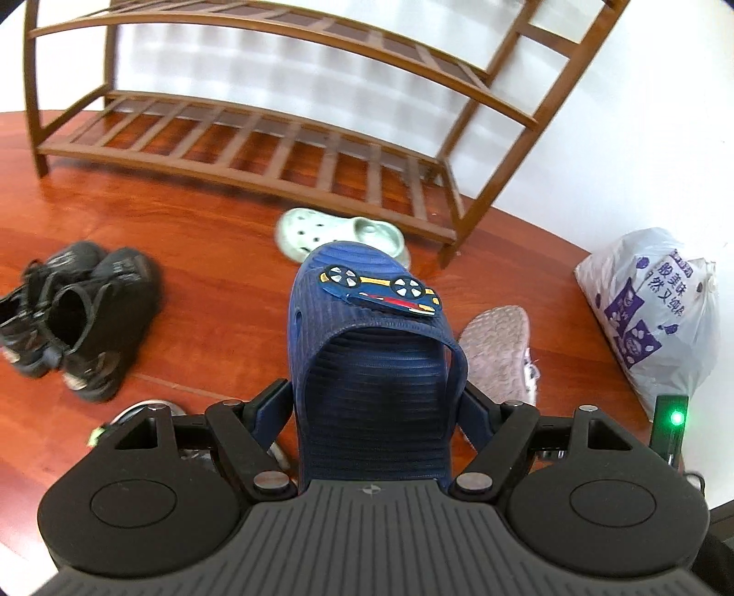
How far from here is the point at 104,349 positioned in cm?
20.8

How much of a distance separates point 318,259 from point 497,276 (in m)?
0.459

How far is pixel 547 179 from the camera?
0.622 m

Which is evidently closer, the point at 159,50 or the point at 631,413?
the point at 159,50

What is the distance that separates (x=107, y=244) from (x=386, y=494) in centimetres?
42.7

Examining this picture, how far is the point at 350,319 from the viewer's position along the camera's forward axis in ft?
0.376

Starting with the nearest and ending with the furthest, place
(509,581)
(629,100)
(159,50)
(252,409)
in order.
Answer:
(509,581)
(252,409)
(159,50)
(629,100)

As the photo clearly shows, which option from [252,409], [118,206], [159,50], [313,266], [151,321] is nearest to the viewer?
[252,409]

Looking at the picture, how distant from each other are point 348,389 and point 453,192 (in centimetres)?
43.7

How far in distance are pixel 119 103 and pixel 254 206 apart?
0.375 metres

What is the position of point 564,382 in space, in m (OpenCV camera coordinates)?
(0.292, 0.123, 0.461)

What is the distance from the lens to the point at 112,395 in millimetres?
233

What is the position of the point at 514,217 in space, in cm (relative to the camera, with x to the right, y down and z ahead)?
(30.7, -18.7, 70.2)

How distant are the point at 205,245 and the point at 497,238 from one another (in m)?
0.502

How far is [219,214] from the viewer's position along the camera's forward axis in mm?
408

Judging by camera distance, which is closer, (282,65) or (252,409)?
(252,409)

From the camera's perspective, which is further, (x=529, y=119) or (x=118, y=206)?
(x=118, y=206)

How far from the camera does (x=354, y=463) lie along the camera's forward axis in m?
0.127

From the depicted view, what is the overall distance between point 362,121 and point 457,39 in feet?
0.737

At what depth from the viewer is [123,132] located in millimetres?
436

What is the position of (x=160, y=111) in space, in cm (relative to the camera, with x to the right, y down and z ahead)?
(-40.3, -35.8, 48.1)

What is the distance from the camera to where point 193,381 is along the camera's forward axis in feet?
0.921

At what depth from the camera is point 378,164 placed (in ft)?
1.707
